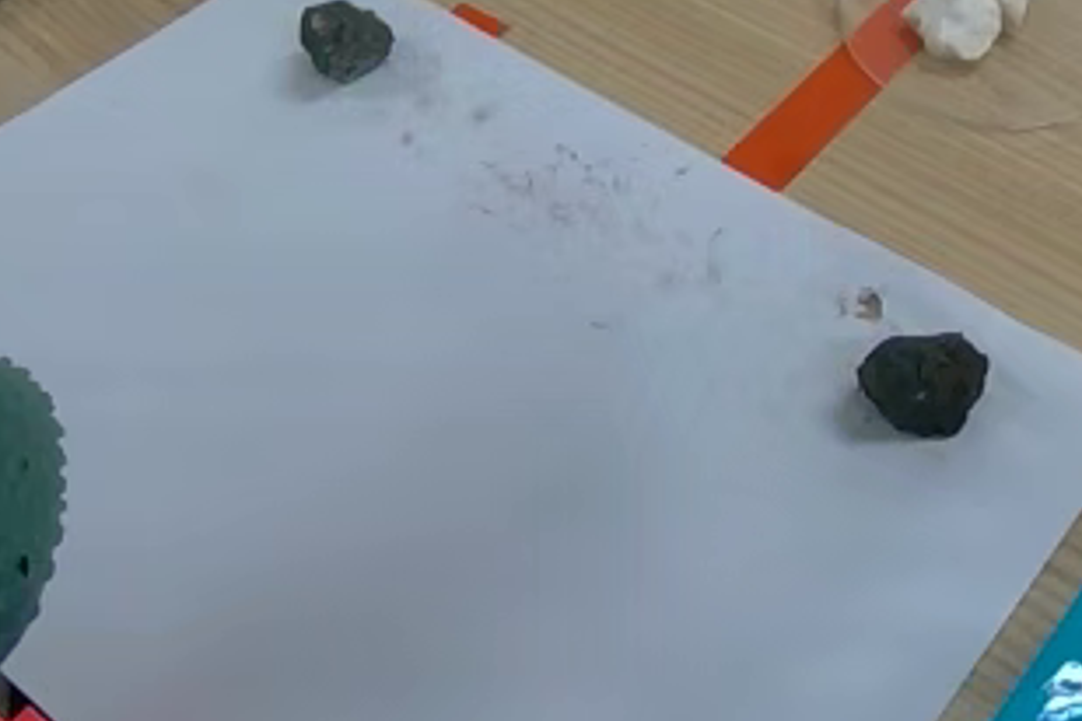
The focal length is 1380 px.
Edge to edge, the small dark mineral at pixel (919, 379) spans 3 centimeters.
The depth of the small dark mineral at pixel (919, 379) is 32 centimeters.
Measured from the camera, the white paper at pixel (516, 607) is 30 centimeters away.
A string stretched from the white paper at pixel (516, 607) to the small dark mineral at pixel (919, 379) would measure 10 centimeters.
